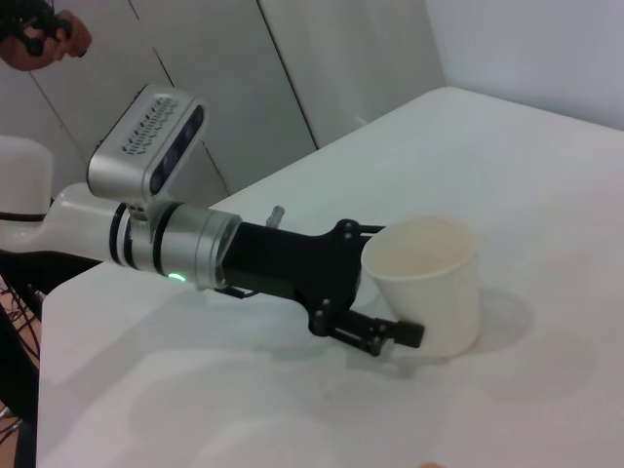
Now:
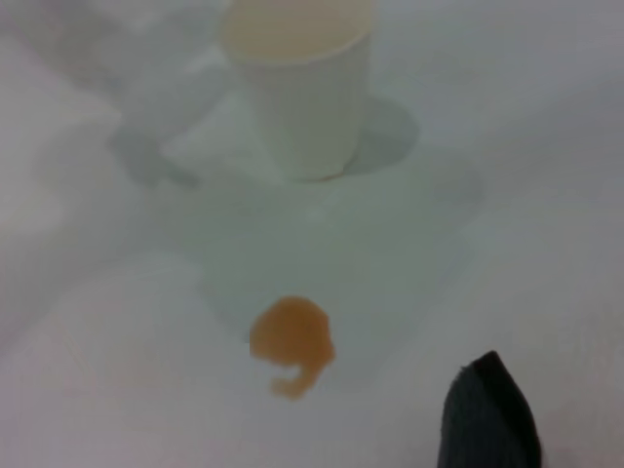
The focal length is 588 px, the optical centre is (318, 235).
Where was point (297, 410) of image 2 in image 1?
out of view
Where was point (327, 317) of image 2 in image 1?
out of view
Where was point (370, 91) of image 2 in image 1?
[485, 284]
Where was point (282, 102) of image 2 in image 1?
[409, 303]
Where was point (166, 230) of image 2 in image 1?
[330, 405]
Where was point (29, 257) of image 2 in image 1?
[233, 431]
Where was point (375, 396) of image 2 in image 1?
out of view
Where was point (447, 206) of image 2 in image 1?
[557, 376]
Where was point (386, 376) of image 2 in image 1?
out of view
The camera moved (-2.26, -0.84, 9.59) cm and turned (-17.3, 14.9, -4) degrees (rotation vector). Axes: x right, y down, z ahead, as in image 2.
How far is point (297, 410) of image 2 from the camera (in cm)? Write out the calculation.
Match in image 1: out of view, so can't triangulate
Depth by eye ≈ 24.1 cm
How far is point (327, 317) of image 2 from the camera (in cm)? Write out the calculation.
Match in image 1: out of view, so can't triangulate
Depth by eye ≈ 26.8 cm
